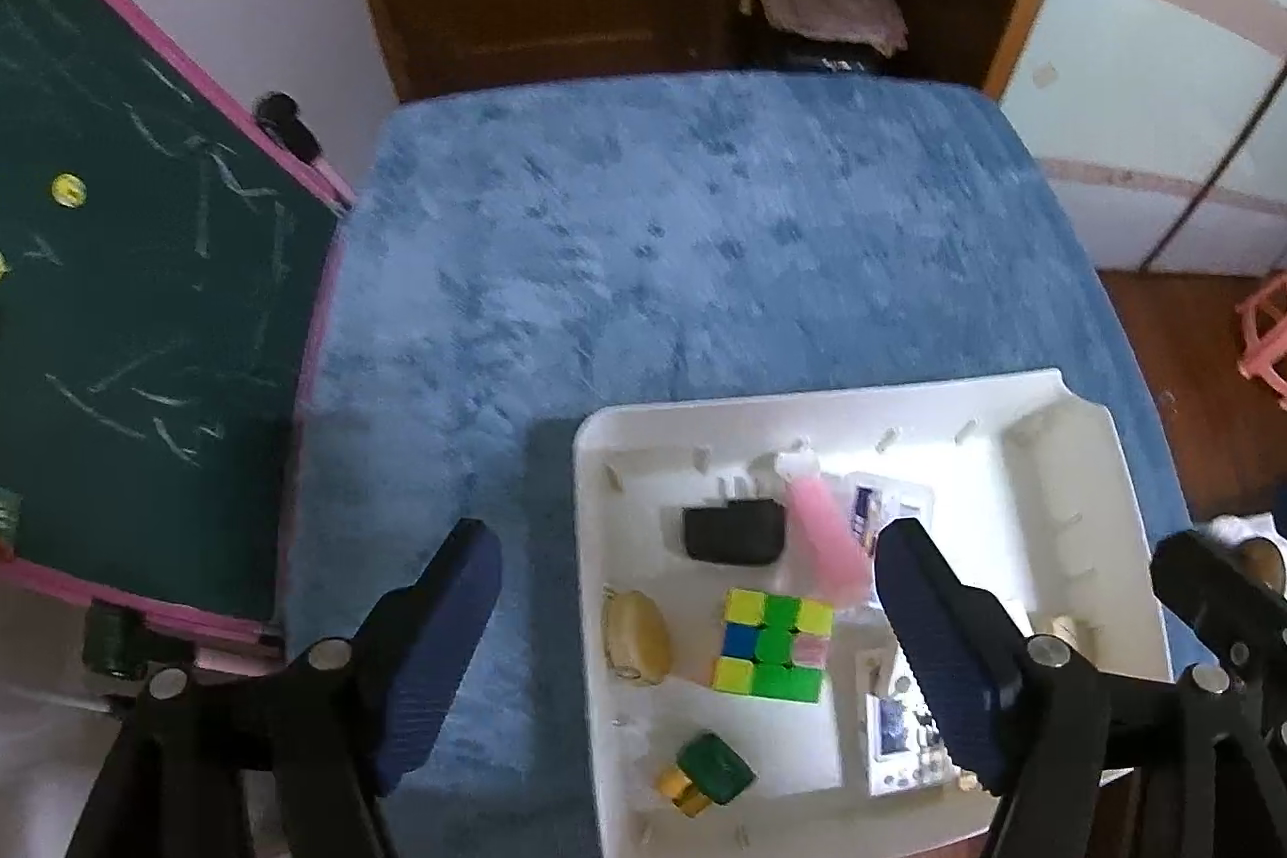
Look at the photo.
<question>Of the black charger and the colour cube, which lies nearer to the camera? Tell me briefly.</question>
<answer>The colour cube is the nearer one.</answer>
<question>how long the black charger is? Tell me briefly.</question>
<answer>It's 5.8 cm long.</answer>
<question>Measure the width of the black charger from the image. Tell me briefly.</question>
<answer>I'd say 3.7 cm.</answer>
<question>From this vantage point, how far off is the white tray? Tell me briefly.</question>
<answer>Looks like 31.1 cm.</answer>
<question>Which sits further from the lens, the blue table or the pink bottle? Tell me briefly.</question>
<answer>I think the blue table.</answer>
